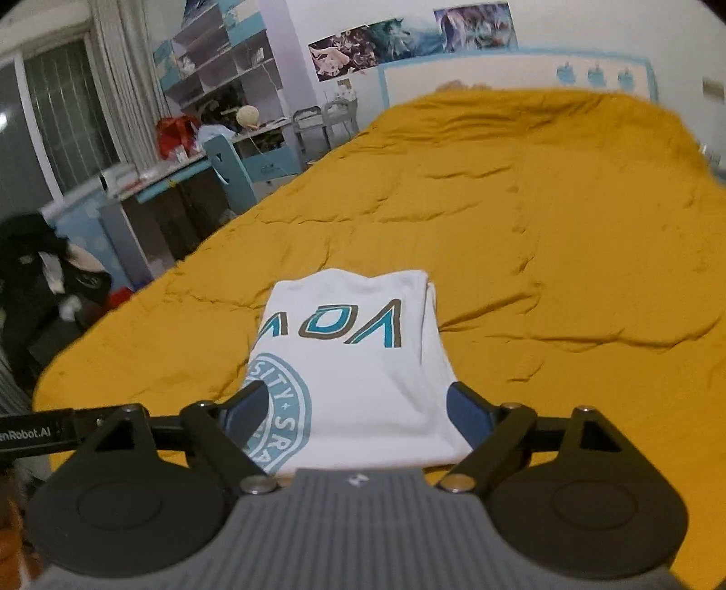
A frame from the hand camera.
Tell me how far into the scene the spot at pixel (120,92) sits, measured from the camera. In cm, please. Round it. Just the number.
197
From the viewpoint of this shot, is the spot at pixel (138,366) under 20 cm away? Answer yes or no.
No
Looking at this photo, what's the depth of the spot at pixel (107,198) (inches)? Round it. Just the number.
75
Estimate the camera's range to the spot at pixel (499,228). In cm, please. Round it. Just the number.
59
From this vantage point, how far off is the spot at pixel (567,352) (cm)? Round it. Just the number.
33
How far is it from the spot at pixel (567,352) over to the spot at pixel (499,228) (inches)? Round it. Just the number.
13
